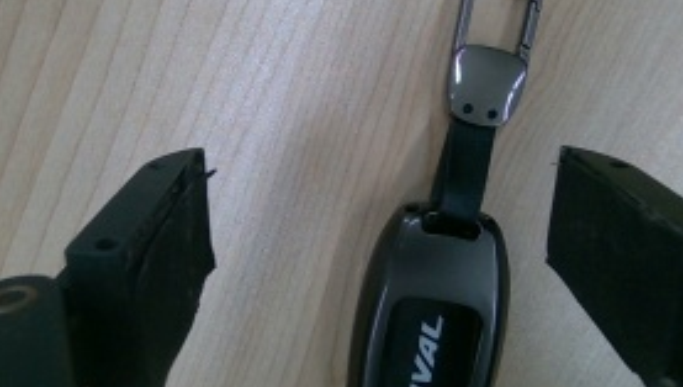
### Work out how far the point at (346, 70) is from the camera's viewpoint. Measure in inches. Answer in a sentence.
Along the camera's viewing axis, the point at (346, 70) is 6.0 in out.

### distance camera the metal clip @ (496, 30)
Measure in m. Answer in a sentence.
The metal clip @ (496, 30) appears at a camera distance of 0.148 m.

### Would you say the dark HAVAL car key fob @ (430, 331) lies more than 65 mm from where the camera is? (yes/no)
Yes

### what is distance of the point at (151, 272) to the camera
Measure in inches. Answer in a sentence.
From the viewpoint of this photo, the point at (151, 272) is 2.9 in away.

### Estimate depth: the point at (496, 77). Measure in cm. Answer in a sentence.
The point at (496, 77) sits 14.3 cm from the camera.

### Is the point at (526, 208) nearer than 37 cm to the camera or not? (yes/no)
Yes

